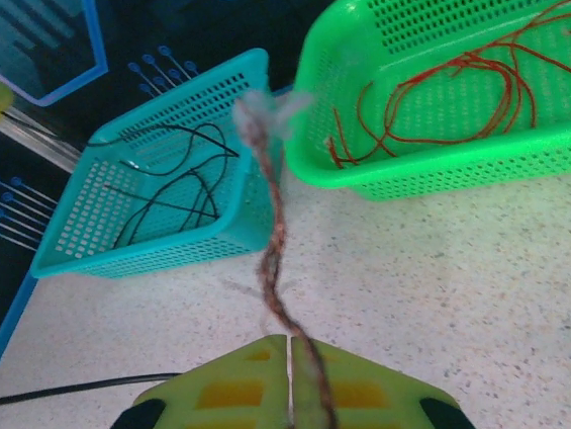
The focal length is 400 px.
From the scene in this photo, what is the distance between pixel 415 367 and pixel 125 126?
1.729 feet

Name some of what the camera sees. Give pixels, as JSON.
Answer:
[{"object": "loose black cable", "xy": [63, 391]}, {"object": "twisted cable strand", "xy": [272, 256]}, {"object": "red cables", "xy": [466, 75]}]

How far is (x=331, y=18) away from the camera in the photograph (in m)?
0.445

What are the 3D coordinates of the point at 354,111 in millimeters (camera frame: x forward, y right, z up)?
(456, 79, 119)

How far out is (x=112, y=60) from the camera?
2.063 ft

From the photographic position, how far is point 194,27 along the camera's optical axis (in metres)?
0.554

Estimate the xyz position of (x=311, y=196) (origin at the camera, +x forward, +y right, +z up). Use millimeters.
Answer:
(455, 30, 20)

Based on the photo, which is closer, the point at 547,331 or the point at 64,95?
the point at 547,331

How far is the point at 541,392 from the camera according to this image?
0.850ft

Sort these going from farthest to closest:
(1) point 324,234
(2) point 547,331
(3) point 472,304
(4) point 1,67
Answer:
(4) point 1,67 → (1) point 324,234 → (3) point 472,304 → (2) point 547,331

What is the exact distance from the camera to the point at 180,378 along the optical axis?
0.071 metres

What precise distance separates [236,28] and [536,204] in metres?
0.433

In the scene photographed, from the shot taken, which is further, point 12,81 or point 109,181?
point 12,81

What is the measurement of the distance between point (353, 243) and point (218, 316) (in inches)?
6.75

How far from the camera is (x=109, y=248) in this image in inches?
23.38

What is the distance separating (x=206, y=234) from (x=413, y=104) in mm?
266

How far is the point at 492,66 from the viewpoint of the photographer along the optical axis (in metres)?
0.373

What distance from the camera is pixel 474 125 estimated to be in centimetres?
38.0
